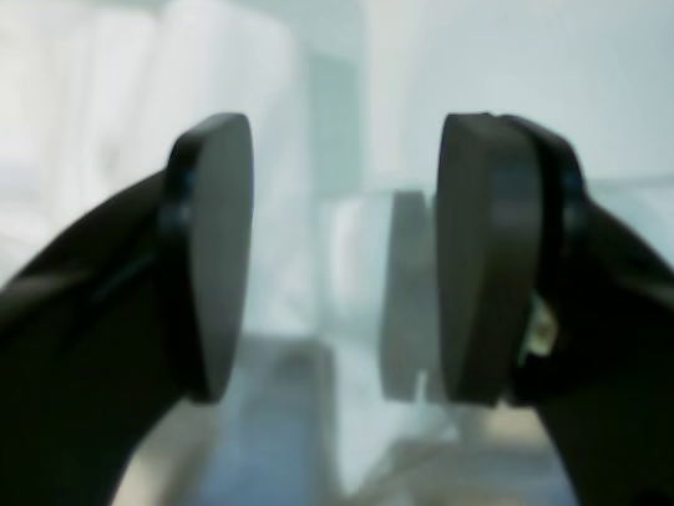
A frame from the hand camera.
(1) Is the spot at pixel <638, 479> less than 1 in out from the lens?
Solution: no
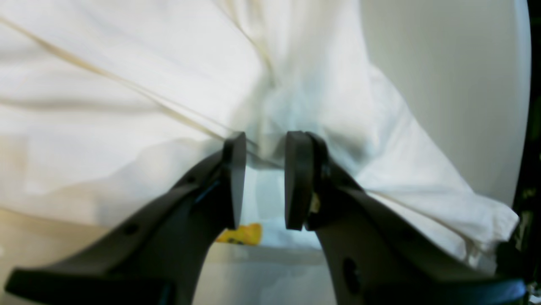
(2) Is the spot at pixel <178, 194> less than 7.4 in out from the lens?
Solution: yes
